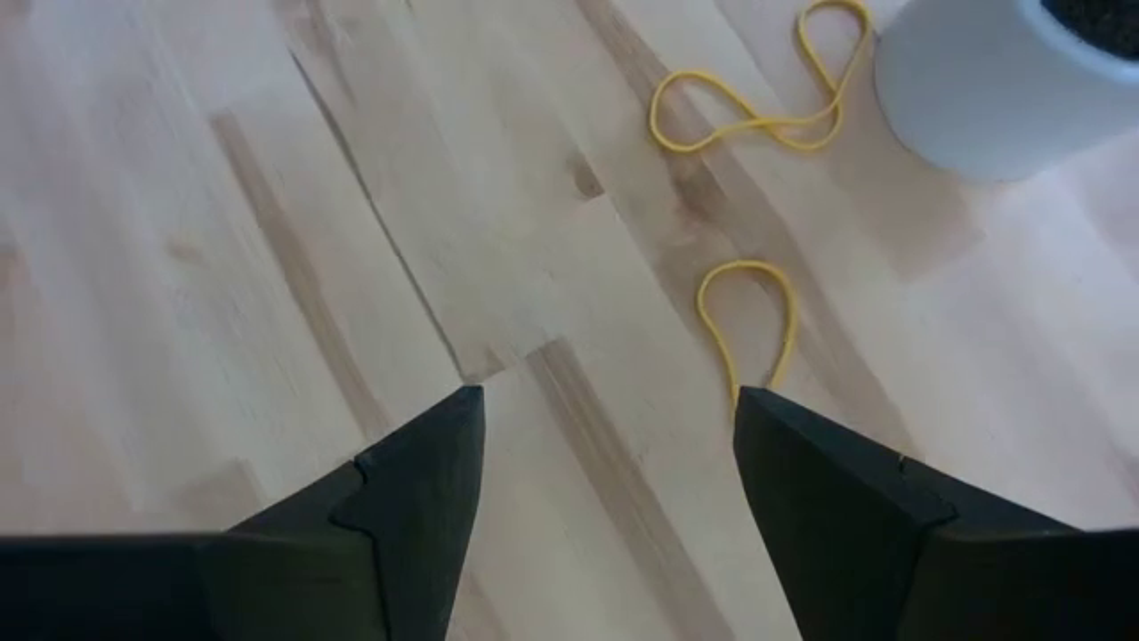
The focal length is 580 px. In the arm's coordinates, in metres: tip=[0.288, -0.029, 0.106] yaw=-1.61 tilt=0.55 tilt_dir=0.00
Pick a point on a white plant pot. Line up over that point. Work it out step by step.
White plant pot: pixel (997, 81)
Where the gripper would land: (602, 423)
Error right in the picture ≈ 0.134 m
Error up in the picture ≈ 0.113 m
Picture right, in the arm's axes = (cos(yaw), sin(yaw)) = (cos(-1.61), sin(-1.61)) = (-0.039, -0.999)
Picture up, in the arm's axes = (-sin(yaw), cos(yaw)) = (0.999, -0.039)
Move = error right * picture right + error up * picture up = 0.134 * (-0.039, -0.999) + 0.113 * (0.999, -0.039) = (0.108, -0.138) m
Goal = tip + move = (0.288, -0.029) + (0.108, -0.138) = (0.396, -0.167) m
Length of the move = sqrt(0.108^2 + (-0.138)^2) = 0.175 m
Already lined up (within 0.02 m)? 0.175 >= 0.02, so no
